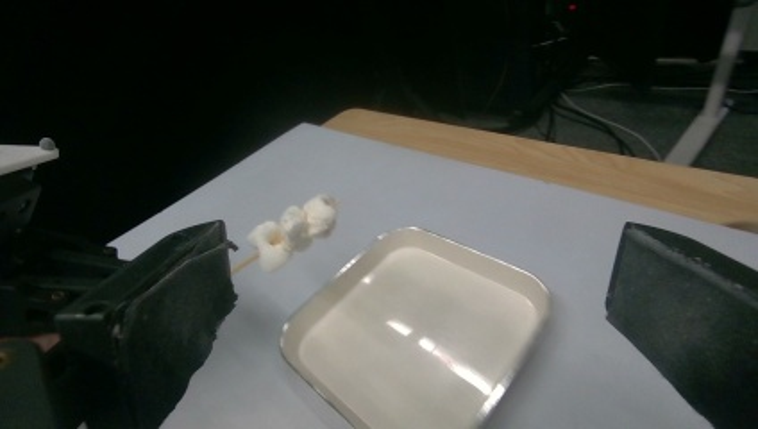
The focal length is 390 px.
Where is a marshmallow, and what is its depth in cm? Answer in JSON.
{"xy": [317, 217], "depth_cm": 20.9}
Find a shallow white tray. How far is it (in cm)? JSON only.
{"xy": [406, 342], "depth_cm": 27.1}
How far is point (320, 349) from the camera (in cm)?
28.4
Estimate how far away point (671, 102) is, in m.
1.578
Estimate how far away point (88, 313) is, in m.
0.054
